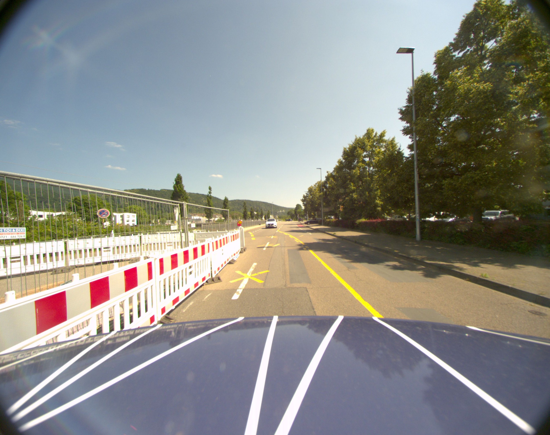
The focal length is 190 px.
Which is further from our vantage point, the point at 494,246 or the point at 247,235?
the point at 247,235

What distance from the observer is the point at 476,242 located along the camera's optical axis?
7602 millimetres

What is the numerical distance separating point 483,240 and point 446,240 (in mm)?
1489

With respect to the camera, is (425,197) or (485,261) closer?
(485,261)

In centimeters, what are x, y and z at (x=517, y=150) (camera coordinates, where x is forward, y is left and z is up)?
(618, -773, 222)

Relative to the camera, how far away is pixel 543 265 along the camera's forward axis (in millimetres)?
5502

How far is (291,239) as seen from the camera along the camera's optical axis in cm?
1532

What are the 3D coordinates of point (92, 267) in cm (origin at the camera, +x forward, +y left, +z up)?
(730, 694, -178)

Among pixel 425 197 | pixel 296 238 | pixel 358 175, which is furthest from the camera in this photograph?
pixel 358 175

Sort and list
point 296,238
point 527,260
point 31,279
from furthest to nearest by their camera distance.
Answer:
point 296,238, point 31,279, point 527,260

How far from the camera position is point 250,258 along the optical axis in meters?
8.31

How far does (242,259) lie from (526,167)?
10791 millimetres

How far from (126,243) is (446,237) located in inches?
549

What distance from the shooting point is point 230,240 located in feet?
23.4

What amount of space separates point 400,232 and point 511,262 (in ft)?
20.6

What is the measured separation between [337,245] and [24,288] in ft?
41.3

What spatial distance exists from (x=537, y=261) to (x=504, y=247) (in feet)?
2.84

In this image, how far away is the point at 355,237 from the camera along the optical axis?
14.0m

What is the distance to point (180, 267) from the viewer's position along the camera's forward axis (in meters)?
3.48

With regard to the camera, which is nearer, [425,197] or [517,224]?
[517,224]

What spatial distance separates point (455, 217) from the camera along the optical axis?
12.4 m

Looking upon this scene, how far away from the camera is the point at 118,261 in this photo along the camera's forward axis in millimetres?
7740

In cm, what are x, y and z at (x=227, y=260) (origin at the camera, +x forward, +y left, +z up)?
(665, 167, -139)
